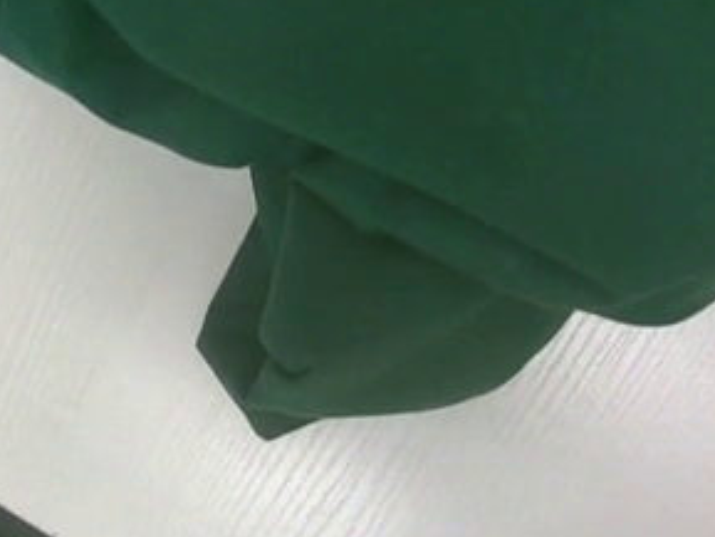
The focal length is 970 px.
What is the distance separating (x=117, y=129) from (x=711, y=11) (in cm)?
20.4

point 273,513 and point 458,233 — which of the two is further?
point 273,513

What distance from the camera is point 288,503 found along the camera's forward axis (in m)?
0.391

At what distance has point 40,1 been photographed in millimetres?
310

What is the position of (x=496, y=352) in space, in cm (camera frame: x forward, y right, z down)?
(33.1, 4.6, 2.9)

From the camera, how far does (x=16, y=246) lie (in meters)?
0.375

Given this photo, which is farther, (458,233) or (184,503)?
(184,503)

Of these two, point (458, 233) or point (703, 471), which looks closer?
point (458, 233)

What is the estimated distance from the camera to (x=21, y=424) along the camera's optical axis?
1.270 ft

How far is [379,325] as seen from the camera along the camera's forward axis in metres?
0.310

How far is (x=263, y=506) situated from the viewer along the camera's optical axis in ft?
1.283

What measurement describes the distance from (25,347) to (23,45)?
12.5 cm

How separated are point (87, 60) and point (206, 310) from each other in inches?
4.19

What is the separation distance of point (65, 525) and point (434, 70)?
24.4 cm

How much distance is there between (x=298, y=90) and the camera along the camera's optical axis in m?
0.292

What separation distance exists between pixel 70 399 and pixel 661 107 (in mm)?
244

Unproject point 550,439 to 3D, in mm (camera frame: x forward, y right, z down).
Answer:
(385, 75, 67)

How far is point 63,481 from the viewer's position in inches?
15.39

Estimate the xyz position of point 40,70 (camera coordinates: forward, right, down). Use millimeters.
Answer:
(327, -108, -68)

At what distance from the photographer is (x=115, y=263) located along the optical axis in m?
0.376

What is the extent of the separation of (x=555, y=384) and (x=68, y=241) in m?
0.198
